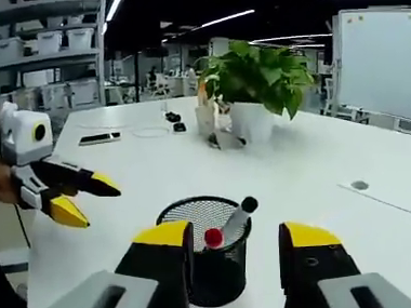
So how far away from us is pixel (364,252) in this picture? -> 24.5 centimeters.
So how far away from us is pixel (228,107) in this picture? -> 83.5 centimeters.
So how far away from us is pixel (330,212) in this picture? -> 35.2 centimeters.
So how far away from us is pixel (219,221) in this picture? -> 24.7 centimeters.
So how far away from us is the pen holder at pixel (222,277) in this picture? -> 19.5 centimeters.
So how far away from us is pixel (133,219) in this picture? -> 37.6 centimeters.
